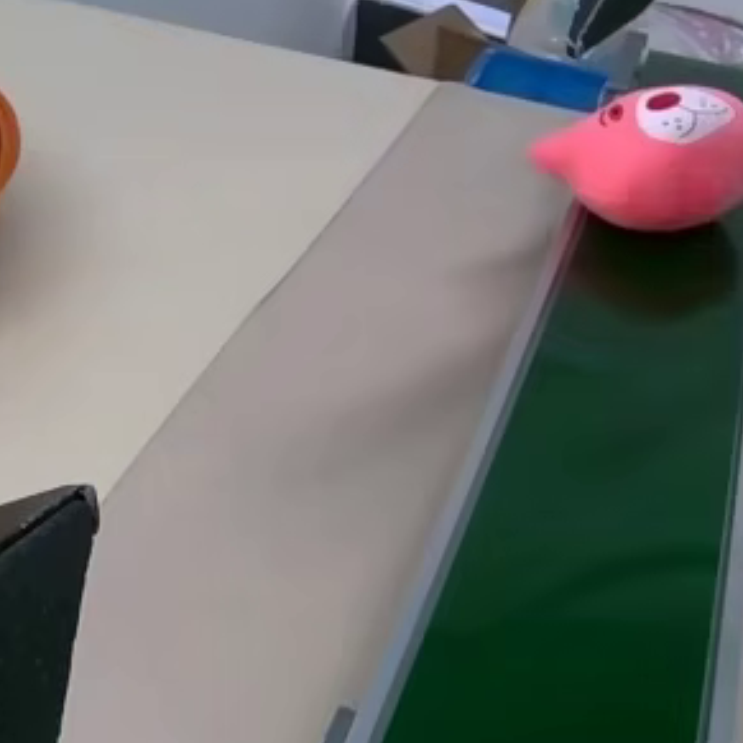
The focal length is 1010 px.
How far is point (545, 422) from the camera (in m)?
0.338
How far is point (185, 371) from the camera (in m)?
0.440
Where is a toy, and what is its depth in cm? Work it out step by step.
Location: (667, 159)
Endpoints: (623, 95), (693, 226)
Apparent size = √((693 - 623)² + (226 - 95)²) = 149 px
True size ≈ 6.2 cm
Distance = focal length × true size / apparent size = 1010 × 6.2 / 149 = 42.0 cm
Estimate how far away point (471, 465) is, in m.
0.322
